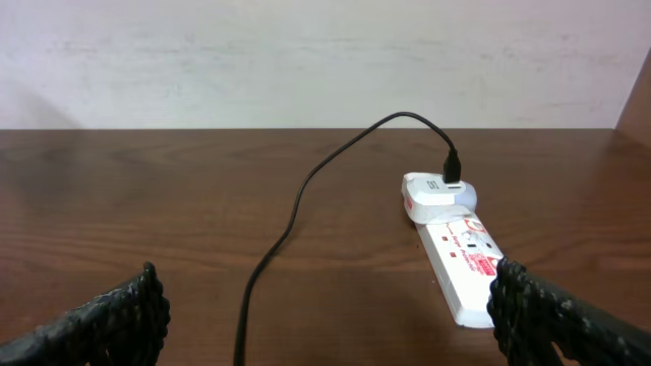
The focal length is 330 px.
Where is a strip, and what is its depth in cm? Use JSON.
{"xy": [463, 258], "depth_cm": 30.0}
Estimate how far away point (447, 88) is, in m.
0.58
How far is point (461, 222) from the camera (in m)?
0.34
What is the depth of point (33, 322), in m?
0.27
